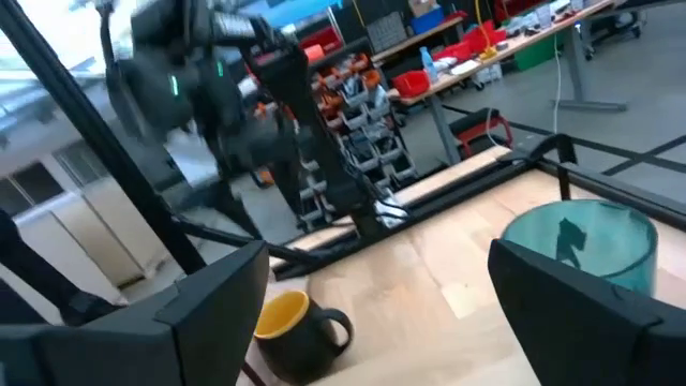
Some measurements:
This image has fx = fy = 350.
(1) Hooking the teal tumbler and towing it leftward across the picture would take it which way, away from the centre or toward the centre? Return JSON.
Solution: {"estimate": "toward the centre"}
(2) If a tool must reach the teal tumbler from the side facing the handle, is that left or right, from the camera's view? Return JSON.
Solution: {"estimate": "left"}
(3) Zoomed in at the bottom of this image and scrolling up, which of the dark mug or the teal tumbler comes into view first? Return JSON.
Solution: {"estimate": "the dark mug"}
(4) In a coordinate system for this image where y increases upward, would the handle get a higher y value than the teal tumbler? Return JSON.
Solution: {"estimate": "no"}
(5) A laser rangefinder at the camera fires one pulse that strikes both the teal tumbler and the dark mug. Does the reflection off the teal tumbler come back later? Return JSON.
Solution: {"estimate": "no"}
